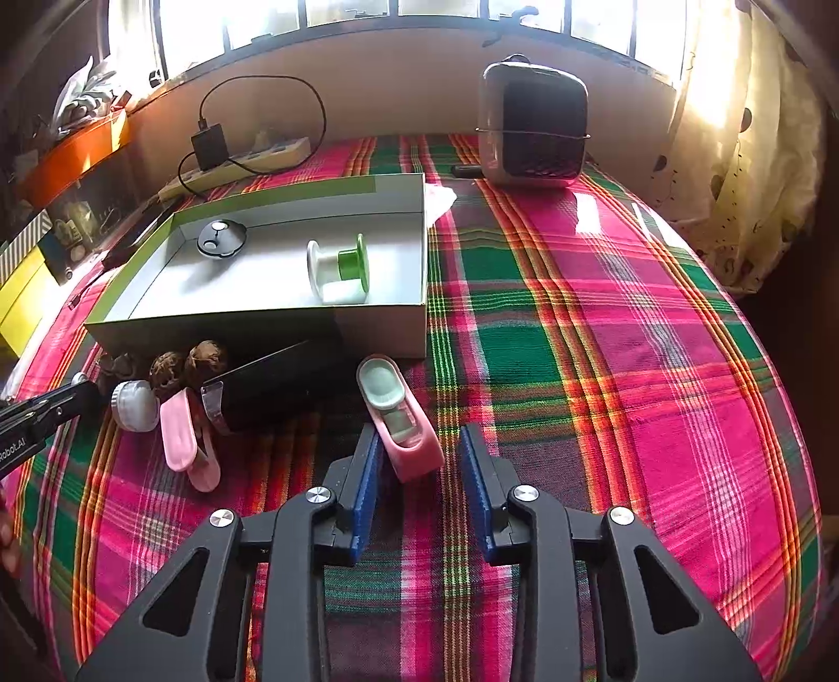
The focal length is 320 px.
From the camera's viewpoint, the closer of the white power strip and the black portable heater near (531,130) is the black portable heater.
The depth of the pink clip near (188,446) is 10.1 cm.
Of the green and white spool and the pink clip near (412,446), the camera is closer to the pink clip.
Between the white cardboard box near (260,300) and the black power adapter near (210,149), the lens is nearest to the white cardboard box.
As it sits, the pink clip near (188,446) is 2.4 cm tall.
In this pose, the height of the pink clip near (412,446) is 2.2 cm.
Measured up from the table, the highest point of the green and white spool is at 3.4 cm.
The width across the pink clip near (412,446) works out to 1.7 cm.
